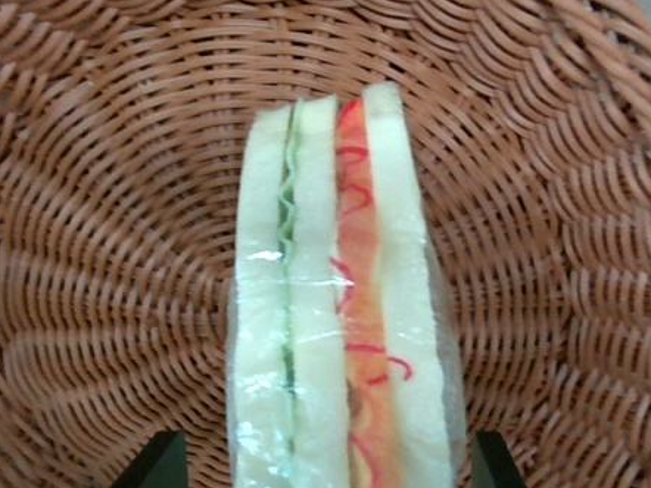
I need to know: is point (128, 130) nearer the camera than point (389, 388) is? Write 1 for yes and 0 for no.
0
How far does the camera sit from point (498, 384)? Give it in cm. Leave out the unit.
21.3
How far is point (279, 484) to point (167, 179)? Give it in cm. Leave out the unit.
12.0
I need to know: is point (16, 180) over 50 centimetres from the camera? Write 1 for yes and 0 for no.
0
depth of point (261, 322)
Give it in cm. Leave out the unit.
14.1
